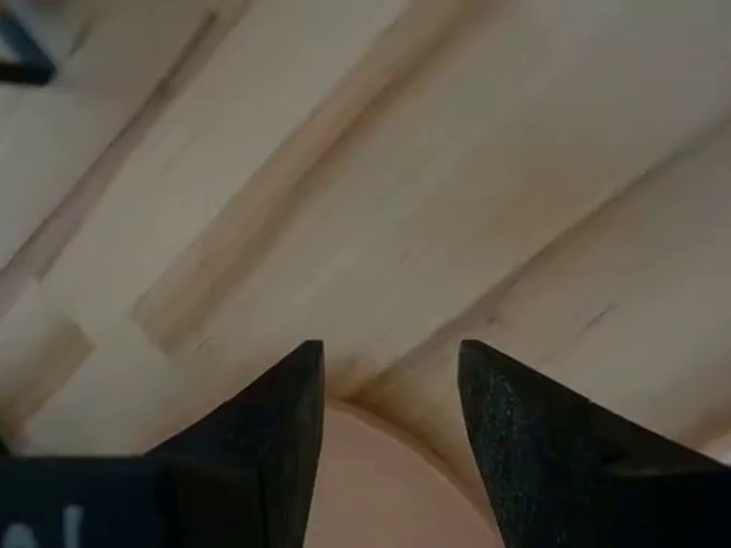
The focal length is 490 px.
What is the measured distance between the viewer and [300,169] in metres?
0.18

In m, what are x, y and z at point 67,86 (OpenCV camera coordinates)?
(-0.121, -0.076, 0.196)

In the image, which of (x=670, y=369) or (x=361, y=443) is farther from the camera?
(x=361, y=443)

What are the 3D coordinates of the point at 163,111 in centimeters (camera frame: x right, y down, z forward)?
(-7.9, -6.3, 19.0)

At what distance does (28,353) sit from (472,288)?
21.5 cm

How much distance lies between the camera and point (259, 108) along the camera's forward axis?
182 millimetres

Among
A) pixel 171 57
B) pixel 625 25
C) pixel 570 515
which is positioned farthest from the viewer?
pixel 171 57

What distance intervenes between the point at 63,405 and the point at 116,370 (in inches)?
1.63

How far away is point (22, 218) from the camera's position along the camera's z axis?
21.7 centimetres

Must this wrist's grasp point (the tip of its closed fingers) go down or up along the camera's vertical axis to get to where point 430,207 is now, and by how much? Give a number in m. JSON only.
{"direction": "up", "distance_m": 0.044}

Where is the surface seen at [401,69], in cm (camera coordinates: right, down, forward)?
(1.2, -7.0, 16.9)

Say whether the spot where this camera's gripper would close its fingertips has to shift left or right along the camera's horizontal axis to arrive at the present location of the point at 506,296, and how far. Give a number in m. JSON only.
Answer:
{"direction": "right", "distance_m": 0.044}

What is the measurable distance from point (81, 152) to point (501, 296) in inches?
7.08

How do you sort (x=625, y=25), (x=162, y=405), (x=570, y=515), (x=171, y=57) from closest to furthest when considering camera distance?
(x=570, y=515) → (x=625, y=25) → (x=171, y=57) → (x=162, y=405)

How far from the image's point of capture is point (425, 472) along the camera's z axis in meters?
0.20

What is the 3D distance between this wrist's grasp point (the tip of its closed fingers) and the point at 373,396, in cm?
9.9

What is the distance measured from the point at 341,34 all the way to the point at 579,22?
0.08m

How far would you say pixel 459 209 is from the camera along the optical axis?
0.581 ft

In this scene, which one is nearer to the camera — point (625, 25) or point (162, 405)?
point (625, 25)

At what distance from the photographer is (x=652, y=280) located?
6.68 inches

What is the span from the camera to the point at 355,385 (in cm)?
20.4

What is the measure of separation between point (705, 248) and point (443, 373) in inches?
3.90

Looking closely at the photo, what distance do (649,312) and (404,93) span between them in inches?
4.49

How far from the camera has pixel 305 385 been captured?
81 mm

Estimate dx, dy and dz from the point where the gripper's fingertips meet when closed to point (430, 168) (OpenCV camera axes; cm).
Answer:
(1.5, -5.7, 6.6)

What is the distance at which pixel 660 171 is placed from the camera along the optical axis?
16.1cm
